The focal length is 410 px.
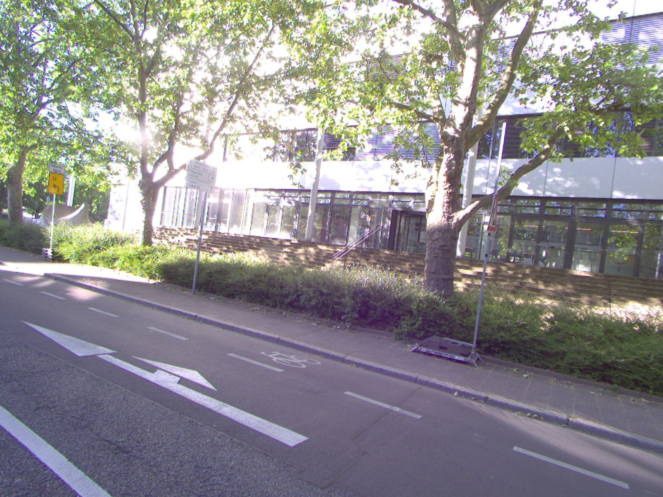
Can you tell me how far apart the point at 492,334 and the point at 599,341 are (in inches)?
70.0

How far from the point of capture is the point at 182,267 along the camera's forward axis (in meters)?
12.2

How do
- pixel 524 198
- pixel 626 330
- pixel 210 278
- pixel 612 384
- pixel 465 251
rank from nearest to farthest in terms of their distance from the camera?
pixel 612 384 < pixel 626 330 < pixel 210 278 < pixel 465 251 < pixel 524 198

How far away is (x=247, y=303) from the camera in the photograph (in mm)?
10478

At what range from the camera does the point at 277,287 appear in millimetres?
10395

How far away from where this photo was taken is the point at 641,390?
6462 millimetres

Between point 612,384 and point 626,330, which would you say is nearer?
point 612,384

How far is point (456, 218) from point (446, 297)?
163cm

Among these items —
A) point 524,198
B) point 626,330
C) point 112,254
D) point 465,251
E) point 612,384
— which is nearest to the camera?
point 612,384

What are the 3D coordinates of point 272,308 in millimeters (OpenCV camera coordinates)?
(-1480, 1444, 10054)

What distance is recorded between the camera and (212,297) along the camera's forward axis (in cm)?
1108

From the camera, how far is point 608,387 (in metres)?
6.61

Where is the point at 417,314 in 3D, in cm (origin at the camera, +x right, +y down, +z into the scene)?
(173, 127, 823)

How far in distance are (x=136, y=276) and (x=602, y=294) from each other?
14721 millimetres

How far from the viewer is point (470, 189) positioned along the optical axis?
16.8m

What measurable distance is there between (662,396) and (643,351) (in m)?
0.89

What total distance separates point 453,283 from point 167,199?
29.3 meters

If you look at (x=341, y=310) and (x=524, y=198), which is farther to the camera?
(x=524, y=198)

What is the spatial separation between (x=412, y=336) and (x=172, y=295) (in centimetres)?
642

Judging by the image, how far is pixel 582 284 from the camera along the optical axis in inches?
547

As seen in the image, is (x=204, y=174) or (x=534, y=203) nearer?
(x=204, y=174)

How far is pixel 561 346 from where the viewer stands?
24.0 feet

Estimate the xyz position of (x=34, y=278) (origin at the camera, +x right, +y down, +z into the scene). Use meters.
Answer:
(-8.32, 0.81, 11.17)
